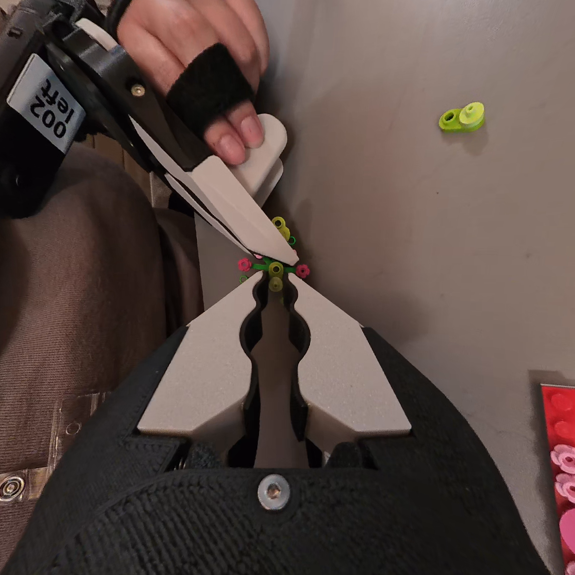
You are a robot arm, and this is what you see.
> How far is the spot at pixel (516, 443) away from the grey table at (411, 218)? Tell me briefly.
Straight line: 9.4 cm.
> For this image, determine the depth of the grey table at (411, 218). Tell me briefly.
About 12.9 cm from the camera.
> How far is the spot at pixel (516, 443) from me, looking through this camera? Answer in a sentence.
I'd say 9.8 cm.
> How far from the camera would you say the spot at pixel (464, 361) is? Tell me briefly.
Maybe 11.0 cm.
